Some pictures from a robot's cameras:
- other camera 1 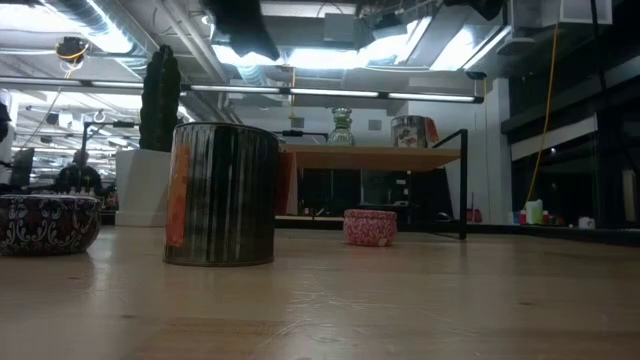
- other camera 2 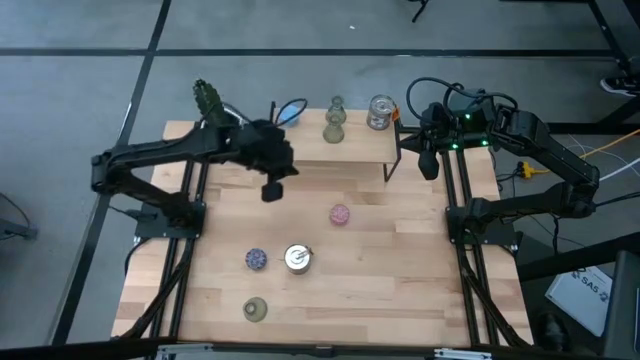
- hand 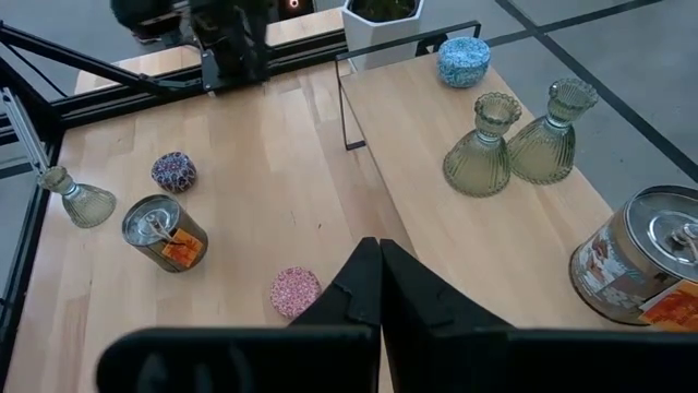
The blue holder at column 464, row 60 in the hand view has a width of 5.9 cm.
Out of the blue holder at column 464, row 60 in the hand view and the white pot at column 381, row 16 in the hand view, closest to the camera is the blue holder.
